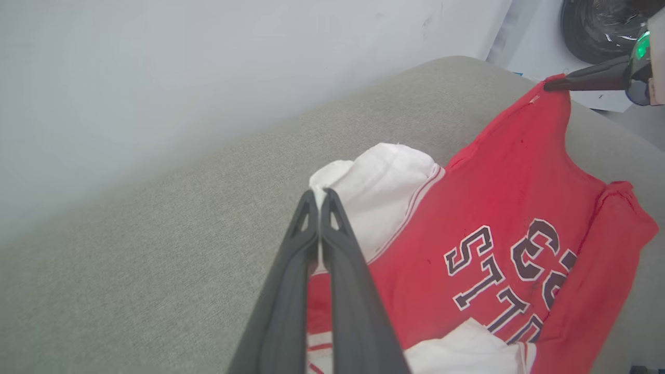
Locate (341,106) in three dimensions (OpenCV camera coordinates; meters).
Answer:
(0.017, -0.132, 0.481)

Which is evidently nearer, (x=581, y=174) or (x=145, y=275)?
(x=145, y=275)

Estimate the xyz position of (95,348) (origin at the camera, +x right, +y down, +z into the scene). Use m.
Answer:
(-0.215, 0.157, 0.216)

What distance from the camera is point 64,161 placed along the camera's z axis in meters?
0.414

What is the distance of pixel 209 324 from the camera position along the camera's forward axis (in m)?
0.230

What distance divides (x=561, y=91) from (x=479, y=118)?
0.400ft

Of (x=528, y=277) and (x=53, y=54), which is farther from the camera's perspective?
(x=53, y=54)

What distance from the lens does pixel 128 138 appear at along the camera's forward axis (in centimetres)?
45.4

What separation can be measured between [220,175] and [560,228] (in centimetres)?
44.2

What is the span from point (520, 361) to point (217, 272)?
29.0 cm

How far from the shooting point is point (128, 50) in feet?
1.243

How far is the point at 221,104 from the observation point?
1.702 feet

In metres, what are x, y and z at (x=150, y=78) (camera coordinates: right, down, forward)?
(-0.305, -0.166, 0.419)

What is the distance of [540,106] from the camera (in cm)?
32.7

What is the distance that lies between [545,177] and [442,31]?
654 millimetres

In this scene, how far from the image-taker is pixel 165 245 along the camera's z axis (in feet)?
0.931

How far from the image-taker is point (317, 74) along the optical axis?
61.2 cm

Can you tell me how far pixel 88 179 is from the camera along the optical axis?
0.454m

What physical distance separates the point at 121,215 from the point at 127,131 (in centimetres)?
20.3

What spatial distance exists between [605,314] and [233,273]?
379 mm

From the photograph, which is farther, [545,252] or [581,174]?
[581,174]

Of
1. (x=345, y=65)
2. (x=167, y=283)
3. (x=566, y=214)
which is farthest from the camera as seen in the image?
(x=345, y=65)

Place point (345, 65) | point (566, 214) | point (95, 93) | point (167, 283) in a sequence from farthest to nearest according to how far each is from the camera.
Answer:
point (345, 65) > point (95, 93) > point (566, 214) > point (167, 283)
